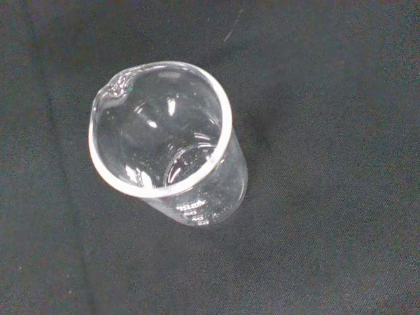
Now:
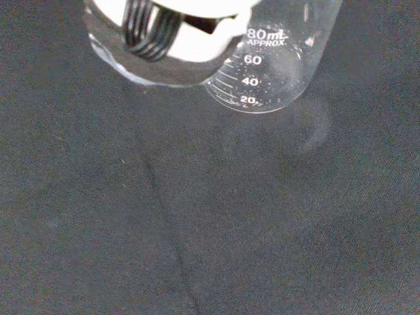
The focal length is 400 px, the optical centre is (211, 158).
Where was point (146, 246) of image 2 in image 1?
out of view
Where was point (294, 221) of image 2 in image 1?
out of view
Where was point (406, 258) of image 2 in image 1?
out of view
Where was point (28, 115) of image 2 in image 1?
out of view
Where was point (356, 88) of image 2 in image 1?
[295, 204]
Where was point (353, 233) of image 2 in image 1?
out of view
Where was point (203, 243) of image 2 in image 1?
out of view
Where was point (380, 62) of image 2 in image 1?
[323, 174]
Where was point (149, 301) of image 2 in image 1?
out of view
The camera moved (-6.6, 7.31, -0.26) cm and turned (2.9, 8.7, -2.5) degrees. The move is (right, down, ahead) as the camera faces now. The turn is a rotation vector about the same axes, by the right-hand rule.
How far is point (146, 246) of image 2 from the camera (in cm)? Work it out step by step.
In image 1: out of view, so can't triangulate
Estimated depth: about 18.7 cm
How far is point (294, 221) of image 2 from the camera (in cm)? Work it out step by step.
In image 1: out of view, so can't triangulate
Estimated depth: about 18.9 cm
